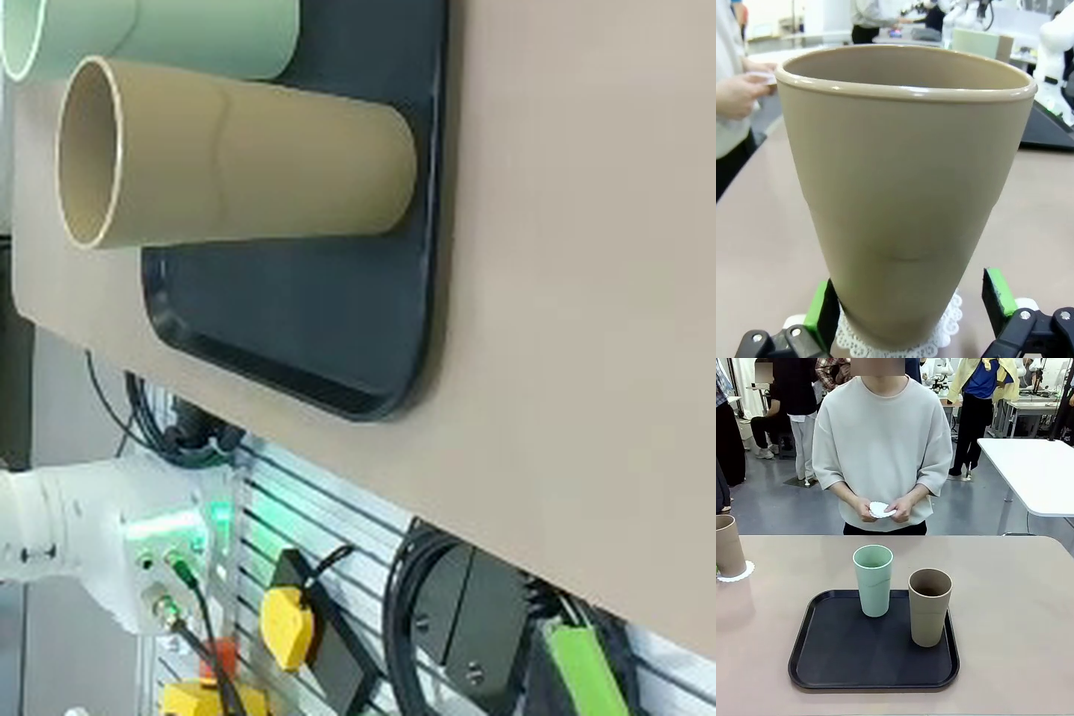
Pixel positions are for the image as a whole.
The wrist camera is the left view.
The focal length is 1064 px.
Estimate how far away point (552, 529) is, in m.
0.430
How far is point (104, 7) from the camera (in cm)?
52.4
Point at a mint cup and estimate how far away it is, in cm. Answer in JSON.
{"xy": [151, 12], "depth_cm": 54.1}
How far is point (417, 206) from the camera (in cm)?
50.2
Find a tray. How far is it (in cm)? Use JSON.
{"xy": [294, 309], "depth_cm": 61.0}
